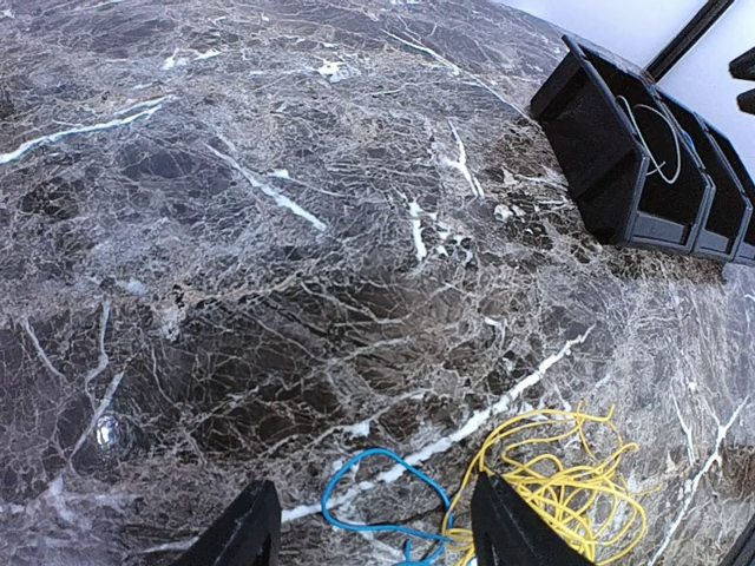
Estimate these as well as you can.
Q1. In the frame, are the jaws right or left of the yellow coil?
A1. left

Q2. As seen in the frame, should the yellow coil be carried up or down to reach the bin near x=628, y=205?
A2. up

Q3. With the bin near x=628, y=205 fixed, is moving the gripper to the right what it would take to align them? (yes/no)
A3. yes

